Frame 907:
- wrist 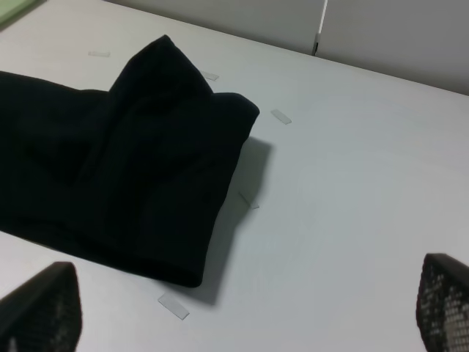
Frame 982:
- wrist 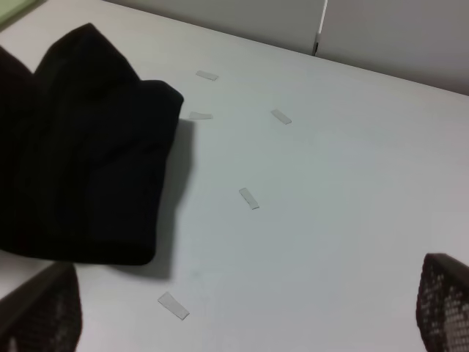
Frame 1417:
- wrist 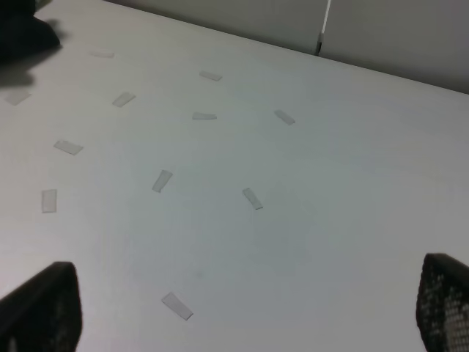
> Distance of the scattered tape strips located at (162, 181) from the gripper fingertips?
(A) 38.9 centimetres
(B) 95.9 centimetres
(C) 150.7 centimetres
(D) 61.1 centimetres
A
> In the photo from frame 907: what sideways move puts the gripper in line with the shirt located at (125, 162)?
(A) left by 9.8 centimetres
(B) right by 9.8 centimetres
A
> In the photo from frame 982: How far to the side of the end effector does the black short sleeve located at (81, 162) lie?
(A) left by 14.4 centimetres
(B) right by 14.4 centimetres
A
